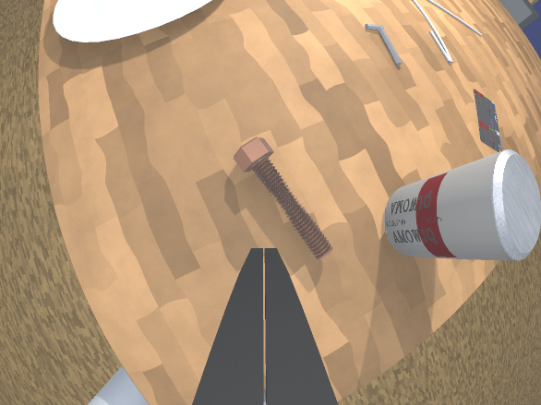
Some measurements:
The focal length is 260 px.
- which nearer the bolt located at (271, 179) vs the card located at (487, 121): the bolt
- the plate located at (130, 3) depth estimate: 20.8 cm
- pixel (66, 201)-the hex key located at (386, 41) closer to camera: pixel (66, 201)
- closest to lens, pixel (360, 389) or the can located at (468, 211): the can located at (468, 211)
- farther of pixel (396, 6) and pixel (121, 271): pixel (396, 6)
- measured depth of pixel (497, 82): 28.1 cm
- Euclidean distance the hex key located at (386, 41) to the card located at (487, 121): 18.5 cm
